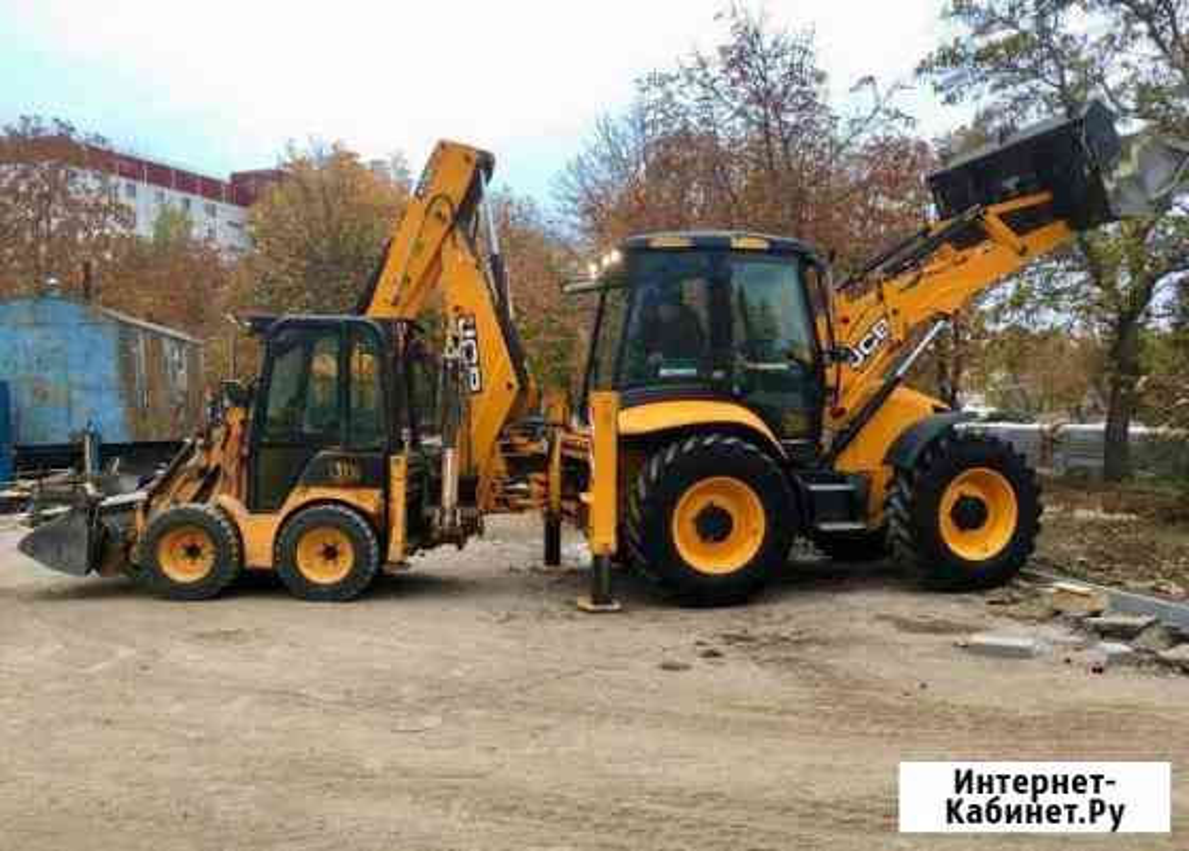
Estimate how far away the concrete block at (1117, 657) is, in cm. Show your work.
Edges: (1090, 665), (1137, 653)
Actual size ≈ 28.7 cm
Size in the image = √((1137 − 1090)² + (665 − 653)²) = 49 px
Focal length ≈ 1050 px
Distance from the camera = focal length × actual size / size in the image = 1050 × 28.7 / 49 = 615.0 cm
